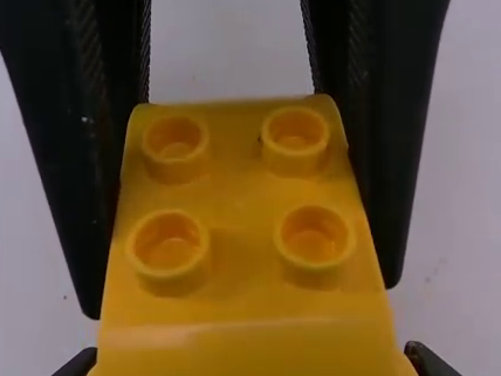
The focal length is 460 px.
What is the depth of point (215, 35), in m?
0.184
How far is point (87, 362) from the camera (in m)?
0.080
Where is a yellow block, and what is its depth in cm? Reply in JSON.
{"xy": [251, 356], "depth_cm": 4.7}
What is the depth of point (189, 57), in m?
0.175
